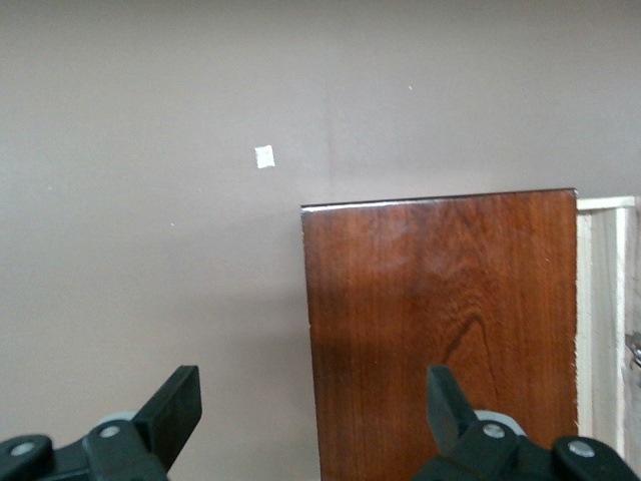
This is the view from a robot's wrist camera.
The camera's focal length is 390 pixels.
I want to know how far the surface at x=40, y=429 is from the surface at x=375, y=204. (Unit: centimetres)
Approx. 62.6cm

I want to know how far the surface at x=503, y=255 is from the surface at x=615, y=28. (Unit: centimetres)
Approx. 42.7cm

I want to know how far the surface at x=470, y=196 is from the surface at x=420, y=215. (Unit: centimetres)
Approx. 4.9cm

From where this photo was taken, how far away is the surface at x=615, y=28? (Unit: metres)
Approx. 0.534m

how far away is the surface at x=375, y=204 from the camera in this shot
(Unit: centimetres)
Approx. 35.3cm

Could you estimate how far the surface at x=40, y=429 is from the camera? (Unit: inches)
Approx. 23.3in

